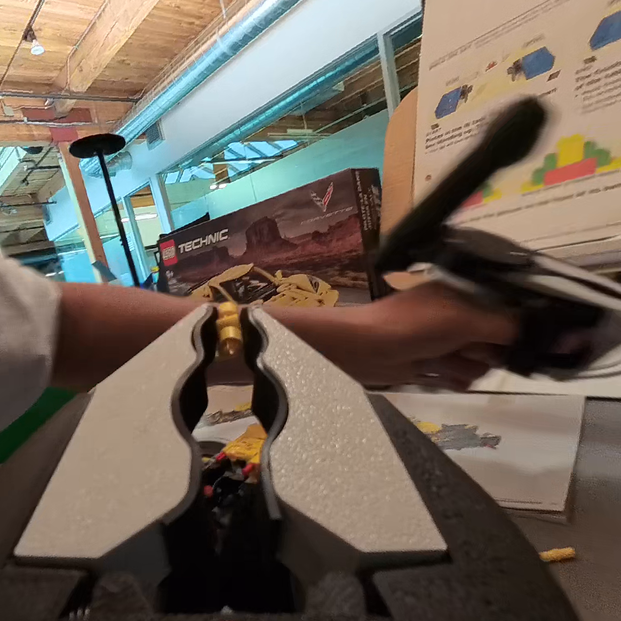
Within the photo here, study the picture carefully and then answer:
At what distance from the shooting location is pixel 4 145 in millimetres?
4609

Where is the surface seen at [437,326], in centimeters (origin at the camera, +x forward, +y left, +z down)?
(31.1, -8.1, 1.4)

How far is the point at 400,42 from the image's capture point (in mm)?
4078

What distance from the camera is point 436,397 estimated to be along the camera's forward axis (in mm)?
490

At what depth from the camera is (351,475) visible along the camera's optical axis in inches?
2.98

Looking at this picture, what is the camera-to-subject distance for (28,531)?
0.056 metres

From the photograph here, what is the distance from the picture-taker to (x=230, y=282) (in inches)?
25.45

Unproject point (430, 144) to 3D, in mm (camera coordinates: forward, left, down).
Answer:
(522, -122, -174)

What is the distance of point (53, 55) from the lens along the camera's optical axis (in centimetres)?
443.6

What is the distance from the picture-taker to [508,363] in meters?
0.307

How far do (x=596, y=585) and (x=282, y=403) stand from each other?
226 mm

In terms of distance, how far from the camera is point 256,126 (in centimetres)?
513.1

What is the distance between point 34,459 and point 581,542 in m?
0.290

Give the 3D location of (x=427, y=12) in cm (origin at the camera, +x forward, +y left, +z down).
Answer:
(56.2, -12.2, -33.2)
